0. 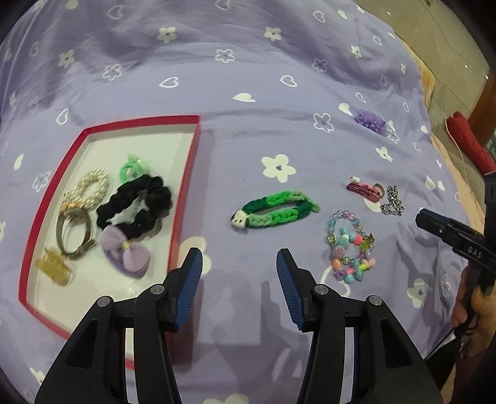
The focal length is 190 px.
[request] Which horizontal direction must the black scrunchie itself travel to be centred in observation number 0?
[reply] Right
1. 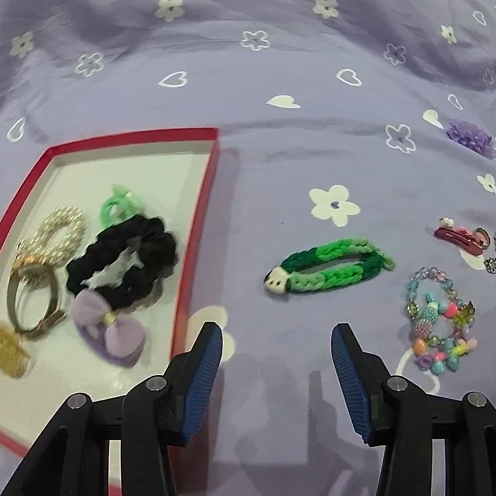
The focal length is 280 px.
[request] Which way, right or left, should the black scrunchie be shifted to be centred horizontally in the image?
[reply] Right
